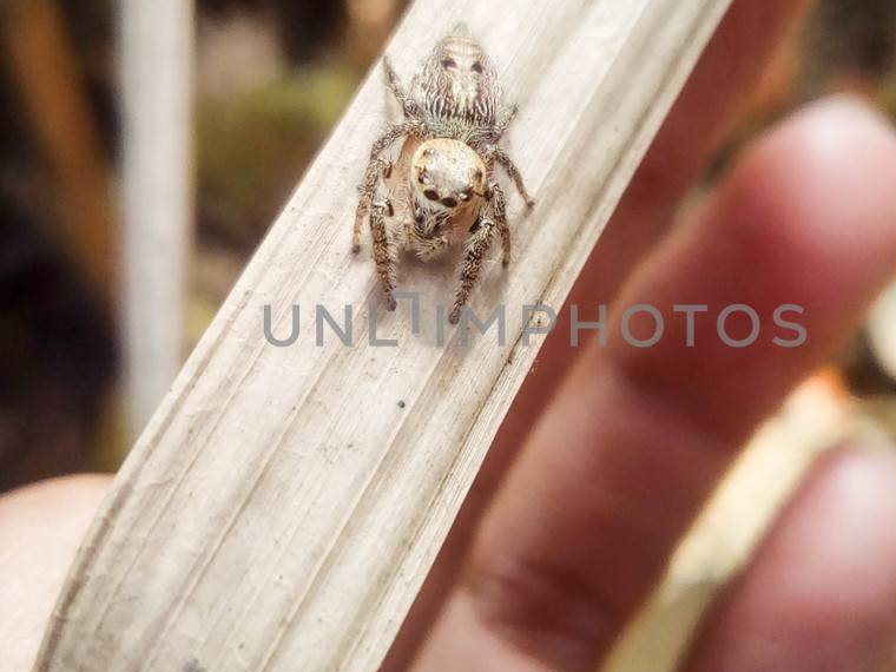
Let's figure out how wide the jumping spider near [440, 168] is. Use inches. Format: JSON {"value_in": 0.4}
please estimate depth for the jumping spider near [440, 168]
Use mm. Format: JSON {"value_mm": 96}
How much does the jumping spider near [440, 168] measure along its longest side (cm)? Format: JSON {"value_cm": 2.1}
